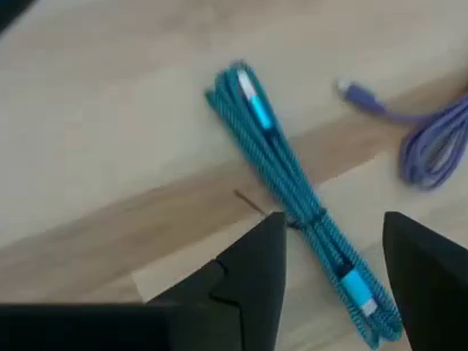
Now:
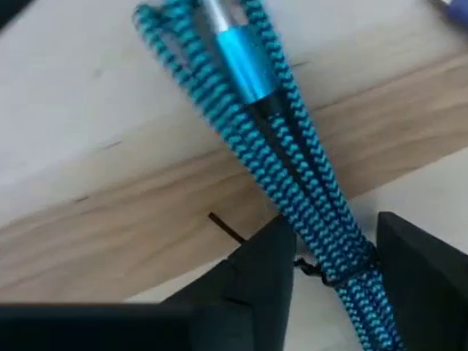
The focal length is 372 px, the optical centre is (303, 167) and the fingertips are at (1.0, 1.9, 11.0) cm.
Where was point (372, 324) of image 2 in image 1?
[330, 250]
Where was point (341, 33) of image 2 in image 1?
[295, 106]
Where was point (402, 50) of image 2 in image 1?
[324, 113]
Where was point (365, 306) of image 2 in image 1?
[324, 239]
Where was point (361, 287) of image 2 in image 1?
[321, 228]
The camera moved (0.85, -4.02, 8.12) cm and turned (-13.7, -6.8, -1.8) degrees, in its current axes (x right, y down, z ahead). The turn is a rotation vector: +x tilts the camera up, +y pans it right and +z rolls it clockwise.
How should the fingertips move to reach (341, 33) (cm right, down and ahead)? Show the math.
Match in image 1: (295, 106)
Lens distortion: small
Without the rotation = (295, 106) rotated by (13.7, 6.8, 1.8) degrees = (344, 9)
Parallax in y = 9 - 33 = -24 px
Pixels from centre = 9 - 167 = -158 px
Depth = (focal length * move down - pixels from centre * move ahead) / parallax = (372 * (-4.02) - (-158) * 8.12) / (-24) = (-1495.44 - (-1282.96)) / (-24) = -212.48 / (-24) = 8.9 cm
Right of the camera = (x - centre x) * depth / focal length = (341 - 303) * 8.9 / 372 = 0.9 cm
Down from the camera = (y - centre y) * depth / focal length = (33 - 167) * 8.9 / 372 = -3.2 cm
From the fingertips = (right, down, depth) - fingertips = (0.9, -3.2, 8.9) - (1.0, 1.9, 11.0) = (-0.1, -5.1, -2.1) cm
If I closed now, would that point be between the fingertips? no
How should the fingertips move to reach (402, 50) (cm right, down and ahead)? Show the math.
Match in image 1: (324, 113)
Lens distortion: small
Without the rotation = (324, 113) rotated by (13.7, 6.8, 1.8) degrees = (375, 17)
Parallax in y = 17 - 50 = -33 px
Pixels from centre = 17 - 167 = -150 px
Depth = (focal length * move down - pixels from centre * move ahead) / parallax = (372 * (-4.02) - (-150) * 8.12) / (-33) = (-1495.44 - (-1218)) / (-33) = -277.44 / (-33) = 8.4 cm
Right of the camera = (x - centre x) * depth / focal length = (402 - 303) * 8.4 / 372 = 2.2 cm
Down from the camera = (y - centre y) * depth / focal length = (50 - 167) * 8.4 / 372 = -2.6 cm
From the fingertips = (right, down, depth) - fingertips = (2.2, -2.6, 8.4) - (1.0, 1.9, 11.0) = (1.2, -4.5, -2.6) cm
If I closed now, would that point be between the fingertips? no
